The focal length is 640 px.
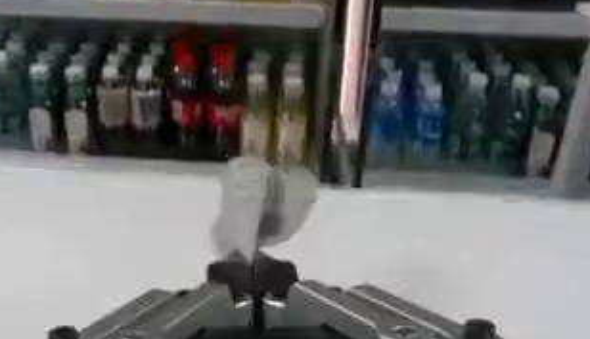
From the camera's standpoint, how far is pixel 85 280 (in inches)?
13.95

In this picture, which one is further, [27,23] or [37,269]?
[27,23]

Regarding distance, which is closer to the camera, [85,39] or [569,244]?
[569,244]

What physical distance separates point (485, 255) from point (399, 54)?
1006mm

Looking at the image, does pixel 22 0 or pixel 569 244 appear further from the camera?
pixel 22 0

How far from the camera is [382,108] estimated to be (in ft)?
3.99

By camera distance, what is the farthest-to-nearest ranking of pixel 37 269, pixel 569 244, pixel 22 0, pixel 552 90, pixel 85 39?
pixel 85 39, pixel 552 90, pixel 22 0, pixel 569 244, pixel 37 269

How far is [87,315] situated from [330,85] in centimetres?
88.2

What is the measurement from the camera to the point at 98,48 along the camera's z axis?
4.291 ft

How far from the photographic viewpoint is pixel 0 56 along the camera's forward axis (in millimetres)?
1191

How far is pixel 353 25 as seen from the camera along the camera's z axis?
1.04 m

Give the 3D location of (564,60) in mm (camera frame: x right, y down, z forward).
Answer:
(545, -224, 1333)

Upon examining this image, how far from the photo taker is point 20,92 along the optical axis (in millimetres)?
1221

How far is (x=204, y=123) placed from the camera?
4.077 feet

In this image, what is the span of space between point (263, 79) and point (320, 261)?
864mm

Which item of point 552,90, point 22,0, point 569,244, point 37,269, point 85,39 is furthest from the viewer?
point 85,39

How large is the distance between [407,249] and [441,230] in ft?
0.12

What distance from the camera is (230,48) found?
123.3 cm

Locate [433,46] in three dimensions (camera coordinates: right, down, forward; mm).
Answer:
(290, -260, 1360)

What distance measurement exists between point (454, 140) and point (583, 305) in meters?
0.92

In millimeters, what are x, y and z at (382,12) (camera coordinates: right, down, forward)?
(145, -267, 1081)

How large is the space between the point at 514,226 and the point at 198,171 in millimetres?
872

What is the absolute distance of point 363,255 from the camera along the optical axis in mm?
395
